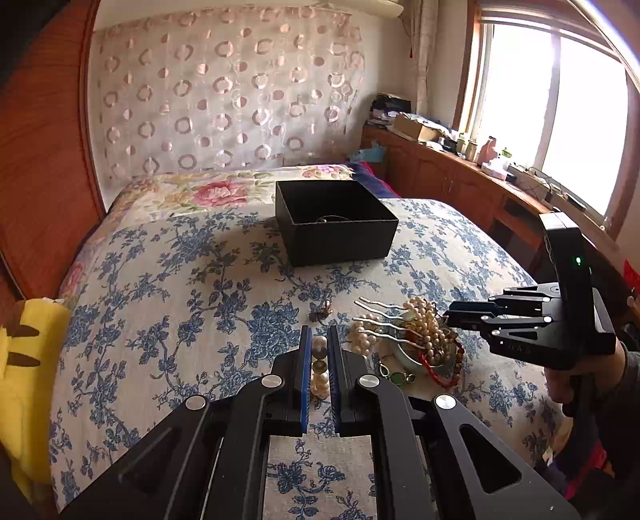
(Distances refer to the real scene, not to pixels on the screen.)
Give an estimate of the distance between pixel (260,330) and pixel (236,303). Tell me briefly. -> Estimated: 4.0cm.
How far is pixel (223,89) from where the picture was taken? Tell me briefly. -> 141.1cm or so.
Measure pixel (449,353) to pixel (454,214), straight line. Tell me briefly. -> It's about 37.8cm.
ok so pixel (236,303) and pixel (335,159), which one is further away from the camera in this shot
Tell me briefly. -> Pixel (335,159), I'd say.
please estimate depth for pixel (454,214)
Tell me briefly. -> That's 46.4cm.
